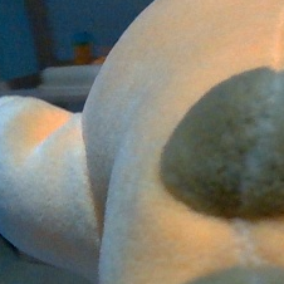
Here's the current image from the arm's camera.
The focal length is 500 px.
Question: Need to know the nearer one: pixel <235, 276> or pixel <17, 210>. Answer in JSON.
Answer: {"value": "pixel <235, 276>"}

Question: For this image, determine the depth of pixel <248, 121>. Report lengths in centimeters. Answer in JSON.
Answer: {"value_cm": 6.7}

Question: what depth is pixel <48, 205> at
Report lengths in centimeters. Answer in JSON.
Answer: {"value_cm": 11.8}

